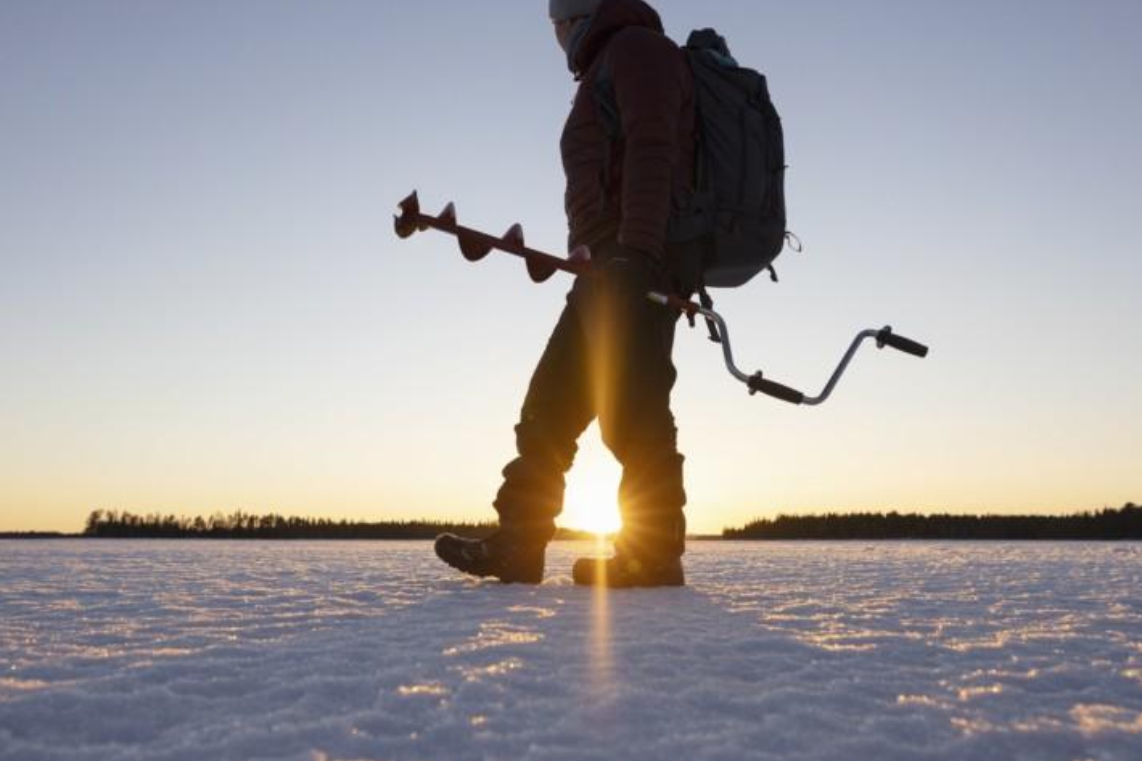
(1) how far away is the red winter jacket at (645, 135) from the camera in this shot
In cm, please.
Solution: Approximately 274 centimeters.
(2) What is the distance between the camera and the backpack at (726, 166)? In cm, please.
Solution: Somewhere near 292 centimeters.
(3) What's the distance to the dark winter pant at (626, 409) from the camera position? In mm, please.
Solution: 2896 millimeters from the camera.
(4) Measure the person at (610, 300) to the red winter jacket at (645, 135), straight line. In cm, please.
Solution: Somewhere around 42 centimeters.
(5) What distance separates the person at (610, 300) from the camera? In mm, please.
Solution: The person at (610, 300) sits about 2823 millimeters away.
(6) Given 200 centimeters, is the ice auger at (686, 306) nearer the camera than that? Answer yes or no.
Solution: No
